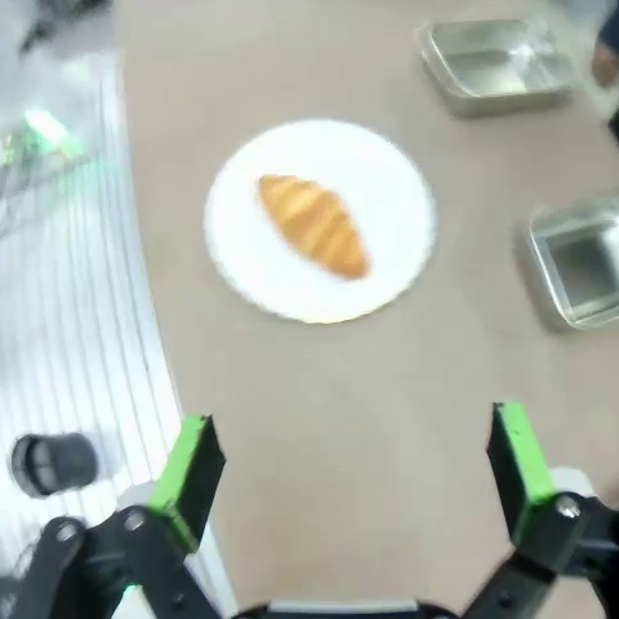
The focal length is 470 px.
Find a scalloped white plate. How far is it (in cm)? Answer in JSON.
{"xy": [383, 190], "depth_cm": 46.9}
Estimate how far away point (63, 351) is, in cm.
57.5
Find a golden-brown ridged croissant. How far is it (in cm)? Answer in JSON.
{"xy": [308, 213], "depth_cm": 42.0}
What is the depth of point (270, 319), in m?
0.444
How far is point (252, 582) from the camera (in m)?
0.389
